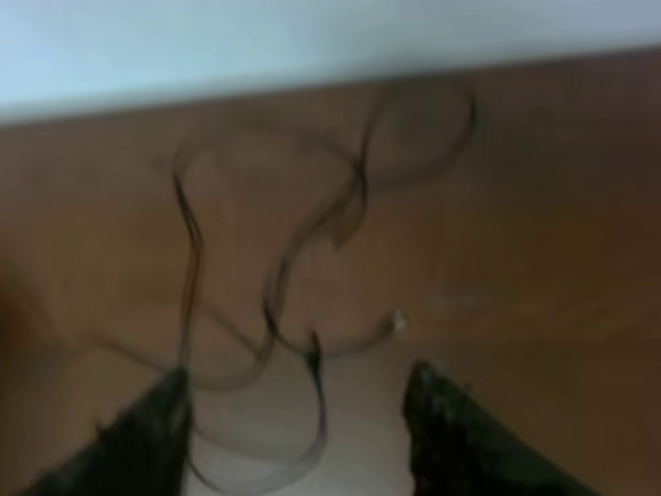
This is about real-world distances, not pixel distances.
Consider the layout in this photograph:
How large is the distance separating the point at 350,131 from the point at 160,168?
25.6cm

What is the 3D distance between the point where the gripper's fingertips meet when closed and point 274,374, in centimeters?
42.7

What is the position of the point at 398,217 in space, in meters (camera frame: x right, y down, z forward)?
(0.078, -0.036, 0.535)

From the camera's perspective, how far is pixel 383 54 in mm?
578

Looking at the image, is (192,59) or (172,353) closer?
(172,353)

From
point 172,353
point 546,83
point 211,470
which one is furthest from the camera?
point 546,83

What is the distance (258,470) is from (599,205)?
47.4cm

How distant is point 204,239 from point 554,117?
1.454 feet

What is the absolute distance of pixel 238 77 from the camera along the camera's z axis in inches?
23.55

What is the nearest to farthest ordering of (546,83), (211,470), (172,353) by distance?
(211,470) → (172,353) → (546,83)

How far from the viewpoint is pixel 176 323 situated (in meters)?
0.527

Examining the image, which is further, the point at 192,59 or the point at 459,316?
the point at 192,59

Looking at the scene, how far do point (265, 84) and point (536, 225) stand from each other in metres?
0.379

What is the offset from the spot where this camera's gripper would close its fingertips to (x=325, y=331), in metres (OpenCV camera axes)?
(0.002, 0.060, 0.416)

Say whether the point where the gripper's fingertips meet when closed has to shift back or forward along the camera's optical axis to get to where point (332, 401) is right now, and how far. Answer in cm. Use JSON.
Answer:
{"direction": "forward", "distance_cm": 39.7}

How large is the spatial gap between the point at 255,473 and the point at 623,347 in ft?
1.329

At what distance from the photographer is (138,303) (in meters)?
0.537

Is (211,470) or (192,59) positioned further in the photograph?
(192,59)

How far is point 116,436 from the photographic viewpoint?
66 millimetres

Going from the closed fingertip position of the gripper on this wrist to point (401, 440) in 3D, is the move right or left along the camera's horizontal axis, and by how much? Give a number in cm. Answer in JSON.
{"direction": "right", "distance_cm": 8.2}

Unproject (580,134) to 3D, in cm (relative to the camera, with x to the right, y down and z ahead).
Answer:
(28.6, -13.1, 54.0)

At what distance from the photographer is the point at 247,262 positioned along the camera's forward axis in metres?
0.538

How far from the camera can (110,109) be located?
61.0 centimetres

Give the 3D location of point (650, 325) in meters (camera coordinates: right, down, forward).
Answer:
(0.325, 0.079, 0.485)

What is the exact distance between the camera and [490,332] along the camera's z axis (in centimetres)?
49.6

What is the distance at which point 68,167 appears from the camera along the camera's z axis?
59.4 centimetres

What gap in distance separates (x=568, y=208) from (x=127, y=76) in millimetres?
580
